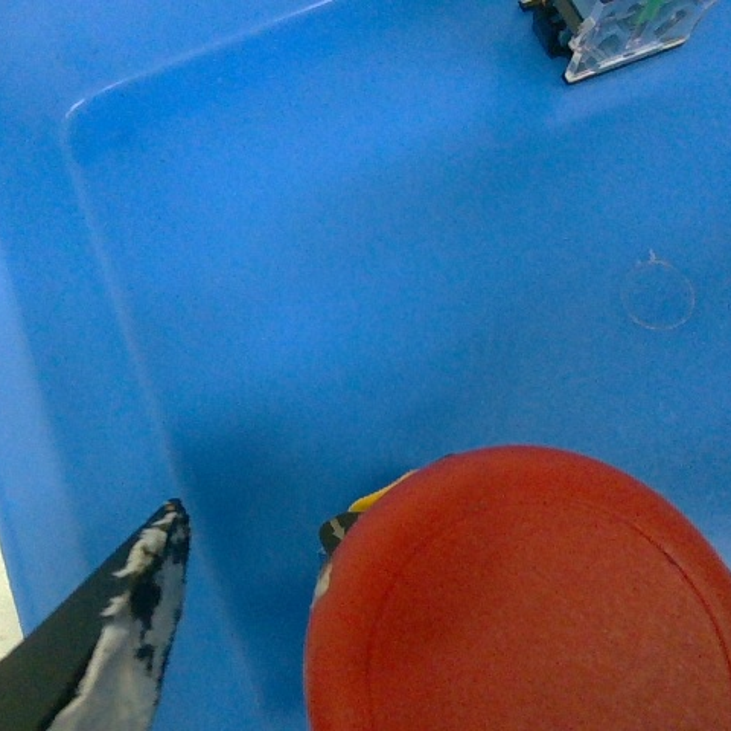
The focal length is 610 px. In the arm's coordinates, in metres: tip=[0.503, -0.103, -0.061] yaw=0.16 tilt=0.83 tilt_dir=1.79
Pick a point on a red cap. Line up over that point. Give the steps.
Red cap: at (536, 594)
Spot straight below the gripper: (392, 512)
Offset right in the image ≈ 0.012 m
Offset up in the image ≈ -0.011 m
Image right, in the arm's axes = (cos(yaw), sin(yaw)) = (cos(0.16), sin(0.16)) = (0.987, 0.159)
Image up, in the arm's axes = (-sin(yaw), cos(yaw)) = (-0.159, 0.987)
Move = offset right × image right + offset up × image up = 0.012 × (0.987, 0.159) + (-0.011) × (-0.159, 0.987) = (0.014, -0.009) m
New position = tip + move = (0.503, -0.103) + (0.014, -0.009) = (0.517, -0.112) m
Distance to move = √(0.014² + (-0.009)²) = 0.017 m
Already lined up (within 0.02 m)? 0.017 < 0.02, so yes
